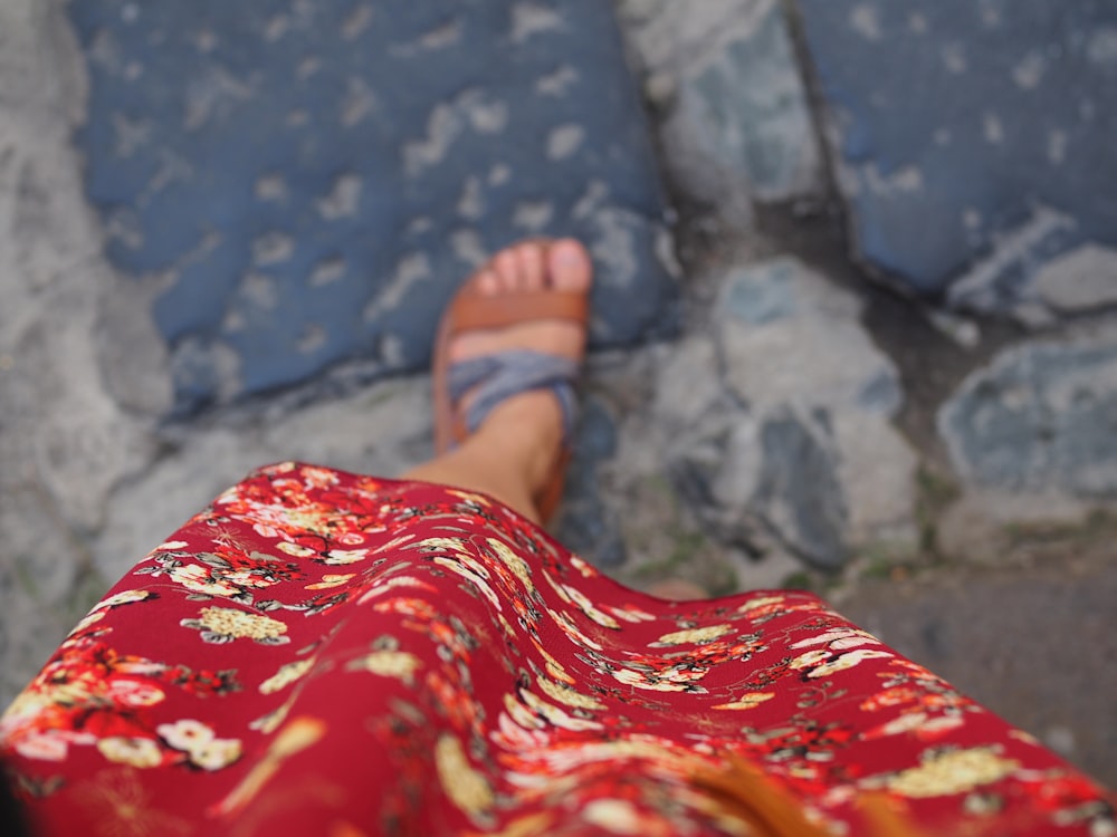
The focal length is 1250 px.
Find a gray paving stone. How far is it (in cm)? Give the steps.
Pixel: (812, 414)
Opposite edges: (765, 262), (855, 544)
Size in the image = sqrt((855 - 765)**2 + (544 - 262)**2) = 296 px
Real size ~ 19.3 cm
Depth = focal length * real size / size in the image = 1250 * 19.3 / 296 = 81.5 cm
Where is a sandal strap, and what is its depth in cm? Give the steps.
Pixel: (516, 309)
Opposite edges: (450, 315), (588, 302)
Size in the image = sqrt((588 - 450)**2 + (315 - 302)**2) = 139 px
Real size ~ 9.4 cm
Depth = focal length * real size / size in the image = 1250 * 9.4 / 139 = 84.5 cm
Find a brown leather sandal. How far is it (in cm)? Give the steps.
Pixel: (505, 369)
Opposite edges: (476, 273), (543, 519)
Size in the image = sqrt((543 - 476)**2 + (519 - 273)**2) = 255 px
Real size ~ 17.3 cm
Depth = focal length * real size / size in the image = 1250 * 17.3 / 255 = 84.8 cm
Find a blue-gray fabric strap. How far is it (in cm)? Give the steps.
Pixel: (513, 383)
Opposite edges: (447, 382), (573, 385)
Size in the image = sqrt((573 - 447)**2 + (385 - 382)**2) = 126 px
Real size ~ 8.6 cm
Depth = focal length * real size / size in the image = 1250 * 8.6 / 126 = 85.3 cm
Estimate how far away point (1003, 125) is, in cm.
78.0
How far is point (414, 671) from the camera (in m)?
0.498
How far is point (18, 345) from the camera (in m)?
0.834
